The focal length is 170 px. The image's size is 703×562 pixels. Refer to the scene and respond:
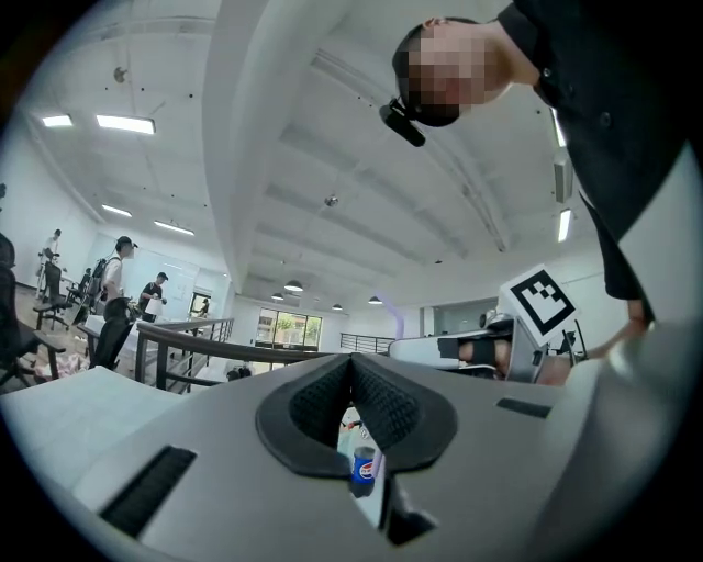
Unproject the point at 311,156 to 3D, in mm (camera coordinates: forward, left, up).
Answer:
(2063, 575, 1791)

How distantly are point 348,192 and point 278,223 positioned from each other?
7.165 feet

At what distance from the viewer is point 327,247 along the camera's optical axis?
17.128ft

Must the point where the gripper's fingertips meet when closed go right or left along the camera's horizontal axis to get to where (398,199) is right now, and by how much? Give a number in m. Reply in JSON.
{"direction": "right", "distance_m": 0.911}

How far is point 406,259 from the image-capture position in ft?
18.391

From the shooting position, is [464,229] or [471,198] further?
[464,229]

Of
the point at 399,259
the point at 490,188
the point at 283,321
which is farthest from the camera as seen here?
the point at 283,321

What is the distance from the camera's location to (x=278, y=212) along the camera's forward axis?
366.3 centimetres

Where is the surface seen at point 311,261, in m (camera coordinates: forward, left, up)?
(6.001, 1.457, 0.623)

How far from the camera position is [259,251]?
535.3 cm

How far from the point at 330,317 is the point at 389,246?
431.9 cm

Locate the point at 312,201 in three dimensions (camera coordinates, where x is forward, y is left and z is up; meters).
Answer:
(3.387, 0.839, 1.698)

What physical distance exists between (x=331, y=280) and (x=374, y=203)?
458.0 cm

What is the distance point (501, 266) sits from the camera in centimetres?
386.2

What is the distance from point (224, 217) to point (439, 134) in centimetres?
273.8

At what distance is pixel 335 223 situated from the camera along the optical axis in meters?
3.871

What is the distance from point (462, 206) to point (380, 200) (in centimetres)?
173.8

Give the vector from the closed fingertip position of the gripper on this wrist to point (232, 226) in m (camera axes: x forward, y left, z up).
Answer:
(1.664, 1.499, 0.709)

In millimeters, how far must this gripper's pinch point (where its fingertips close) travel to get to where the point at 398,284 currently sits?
6756

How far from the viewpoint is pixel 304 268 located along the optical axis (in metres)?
6.487

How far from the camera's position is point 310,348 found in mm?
7120

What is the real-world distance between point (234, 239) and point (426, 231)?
388.2 centimetres

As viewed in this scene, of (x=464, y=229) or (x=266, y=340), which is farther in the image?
(x=266, y=340)

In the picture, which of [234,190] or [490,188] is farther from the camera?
[490,188]

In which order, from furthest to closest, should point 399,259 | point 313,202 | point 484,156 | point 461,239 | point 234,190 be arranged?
point 399,259 → point 461,239 → point 313,202 → point 484,156 → point 234,190

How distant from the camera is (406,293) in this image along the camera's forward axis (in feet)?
20.310

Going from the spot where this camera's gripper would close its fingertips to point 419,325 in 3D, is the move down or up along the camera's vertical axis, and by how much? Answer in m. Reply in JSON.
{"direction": "down", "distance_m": 1.707}
